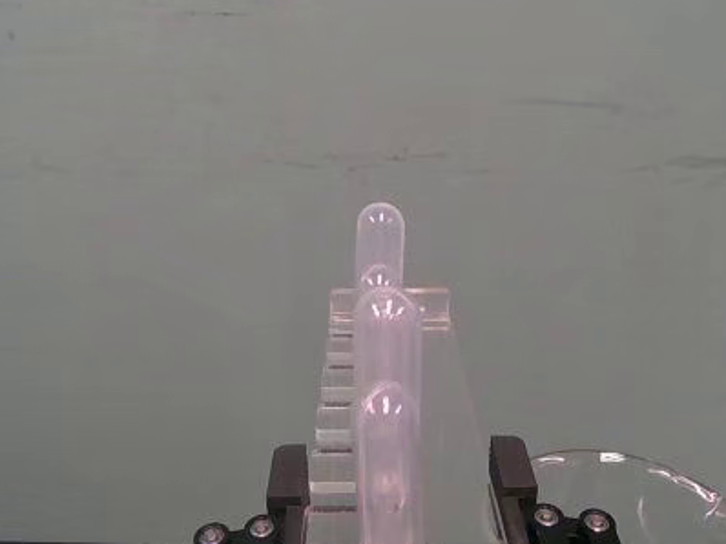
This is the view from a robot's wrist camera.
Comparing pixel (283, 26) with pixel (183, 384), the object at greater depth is pixel (183, 384).
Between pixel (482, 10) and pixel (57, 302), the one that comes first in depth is pixel (482, 10).
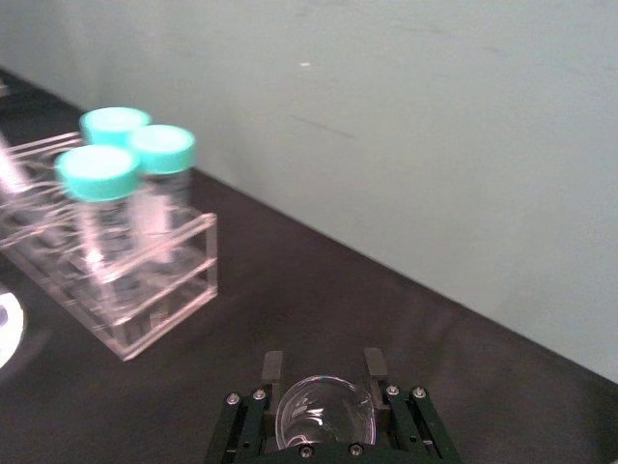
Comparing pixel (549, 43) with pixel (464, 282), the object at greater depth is pixel (464, 282).
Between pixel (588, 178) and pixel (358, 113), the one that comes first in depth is pixel (588, 178).
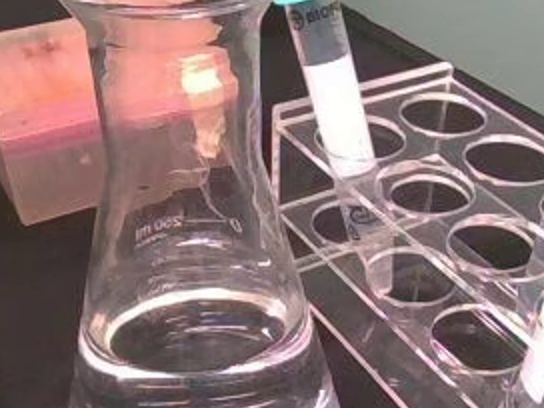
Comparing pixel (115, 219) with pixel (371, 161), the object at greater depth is pixel (371, 161).
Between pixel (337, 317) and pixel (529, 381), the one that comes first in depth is pixel (529, 381).
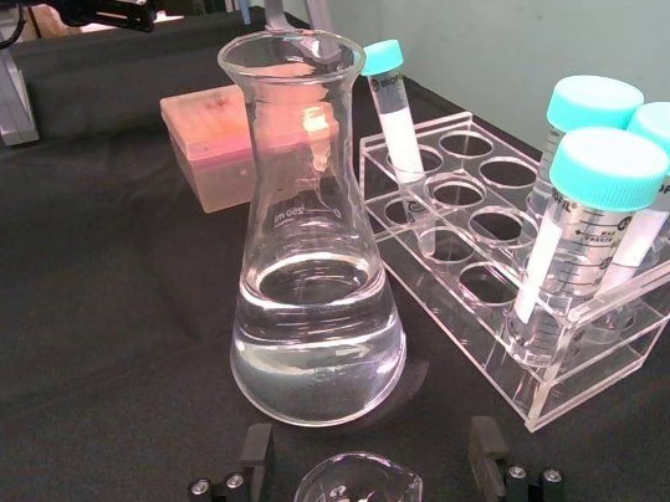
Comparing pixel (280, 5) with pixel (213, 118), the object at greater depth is pixel (280, 5).
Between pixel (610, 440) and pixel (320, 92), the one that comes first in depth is pixel (320, 92).
